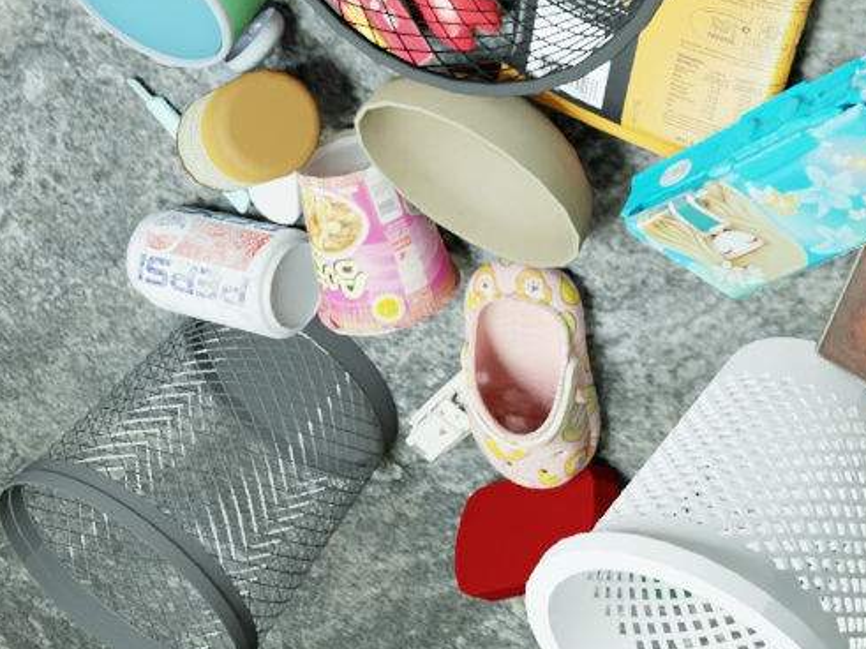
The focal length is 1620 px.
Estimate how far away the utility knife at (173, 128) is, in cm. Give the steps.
Opposite edges: (126, 77), (246, 212)
Physical size across the line of sight ≈ 12.9 cm
Apparent size = √((246 − 126)² + (212 − 77)²) = 181 px
Distance from the camera = focal length × physical size / apparent size = 1620 × 12.9 / 181 = 115.5 cm
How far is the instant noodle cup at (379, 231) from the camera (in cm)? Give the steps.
Opposite edges: (320, 144), (405, 329)
Physical size across the line of sight ≈ 13.1 cm
Apparent size = √((405 − 320)² + (329 − 144)²) = 204 px
Distance from the camera = focal length × physical size / apparent size = 1620 × 13.1 / 204 = 104.0 cm
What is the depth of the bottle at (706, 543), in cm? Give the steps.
Opposite edges: (608, 516), (794, 573)
Physical size across the line of sight ≈ 13.0 cm
Apparent size = √((794 − 608)² + (573 − 516)²) = 195 px
Distance from the camera = focal length × physical size / apparent size = 1620 × 13.0 / 195 = 108.0 cm
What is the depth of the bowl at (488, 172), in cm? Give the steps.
Opposite edges: (368, 97), (589, 226)
Physical size across the line of sight ≈ 15.0 cm
Apparent size = √((589 − 368)² + (226 − 97)²) = 256 px
Distance from the camera = focal length × physical size / apparent size = 1620 × 15.0 / 256 = 94.9 cm
